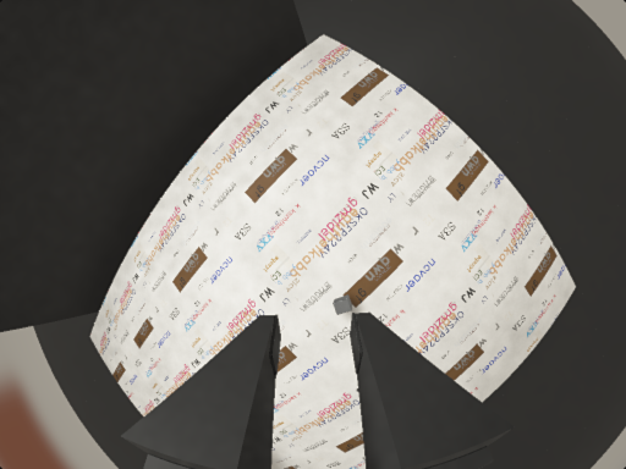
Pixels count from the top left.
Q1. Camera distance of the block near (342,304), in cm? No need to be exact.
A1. 36

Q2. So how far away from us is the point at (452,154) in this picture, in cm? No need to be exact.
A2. 36

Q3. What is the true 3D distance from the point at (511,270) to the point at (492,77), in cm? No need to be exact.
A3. 132

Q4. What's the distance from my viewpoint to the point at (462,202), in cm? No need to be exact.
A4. 36

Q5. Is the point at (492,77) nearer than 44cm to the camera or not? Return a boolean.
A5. false

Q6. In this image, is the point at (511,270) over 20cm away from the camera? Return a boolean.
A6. true

